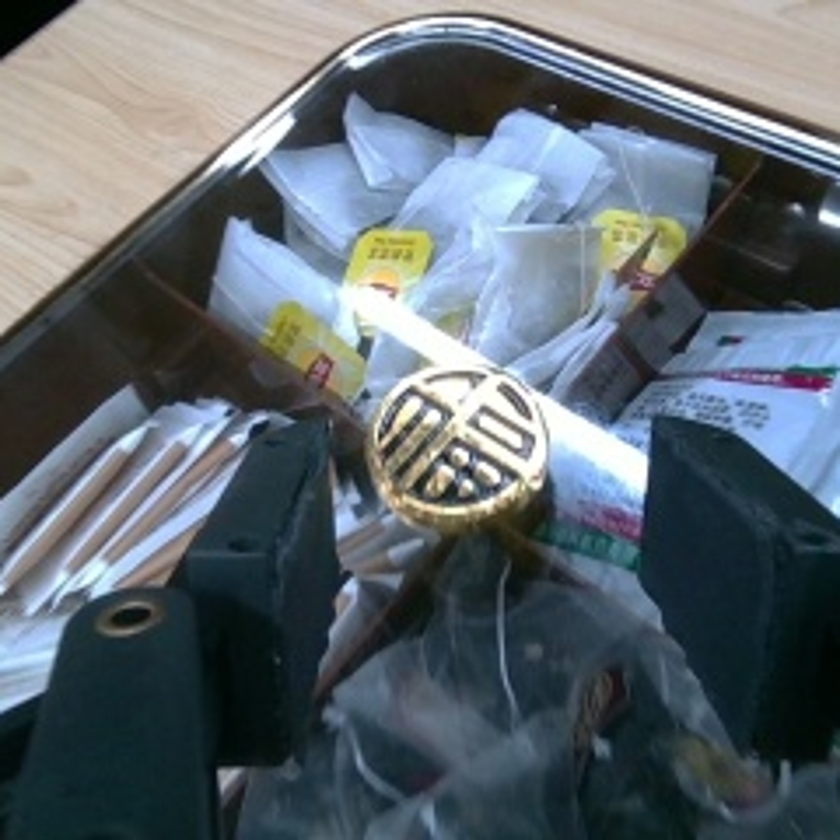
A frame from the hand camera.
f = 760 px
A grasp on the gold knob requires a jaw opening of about 3.4 cm.
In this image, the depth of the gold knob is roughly 14.0 cm.
